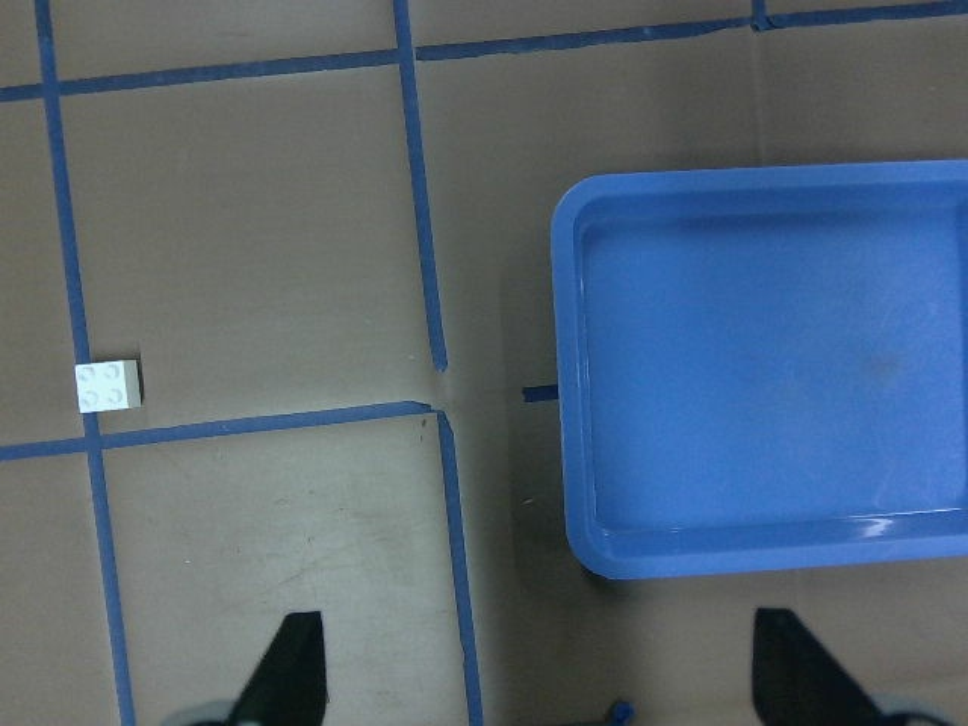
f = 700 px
In the eye-in-hand camera, the up/down gap between the gripper's aim and the tray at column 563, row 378 is 1.7 centimeters up.
You point straight at the block after moving 27.0 centimeters left and 1.0 centimeters up.
Measured along the approach axis, the fingertips are short of the block by 31.8 centimeters.
